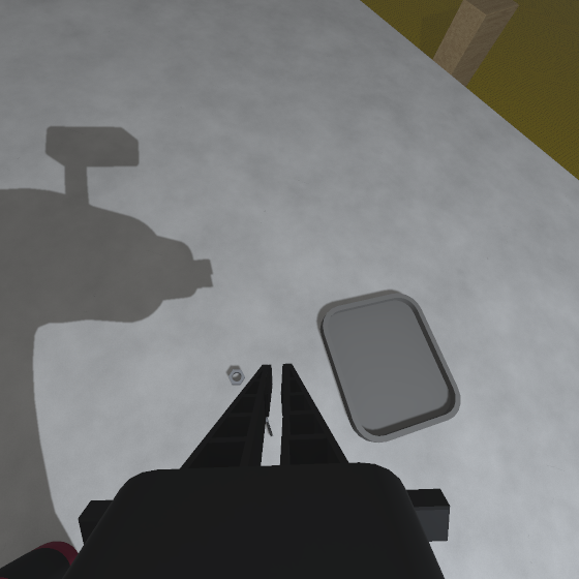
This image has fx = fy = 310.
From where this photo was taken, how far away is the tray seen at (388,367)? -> 31.0 cm
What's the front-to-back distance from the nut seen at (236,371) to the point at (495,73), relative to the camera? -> 177.7 cm
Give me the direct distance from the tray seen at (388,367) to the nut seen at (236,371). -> 14.8 cm
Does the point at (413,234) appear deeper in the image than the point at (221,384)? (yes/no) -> yes
